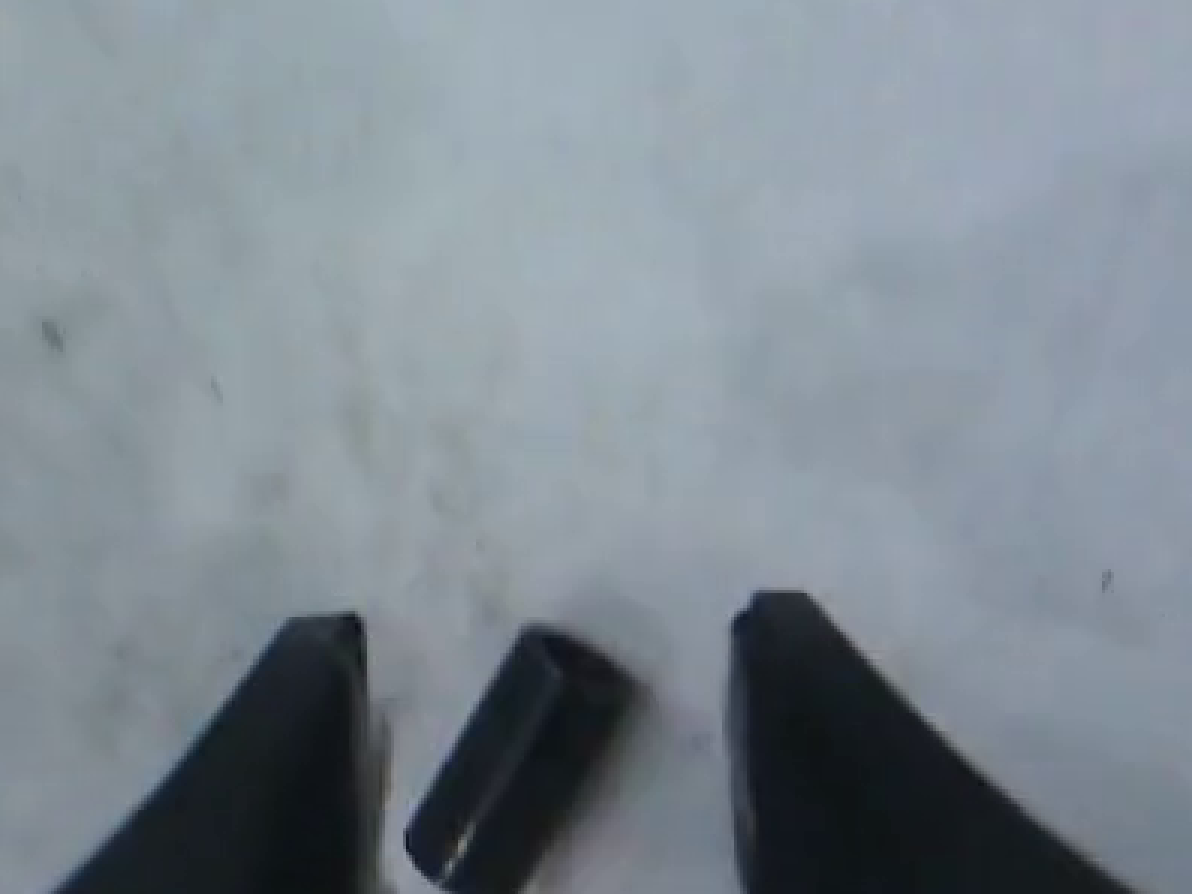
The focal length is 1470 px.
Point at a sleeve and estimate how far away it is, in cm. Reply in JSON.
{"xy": [516, 766], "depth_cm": 21.4}
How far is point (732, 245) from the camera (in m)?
0.23
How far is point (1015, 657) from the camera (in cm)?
21.0
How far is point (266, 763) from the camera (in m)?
0.09
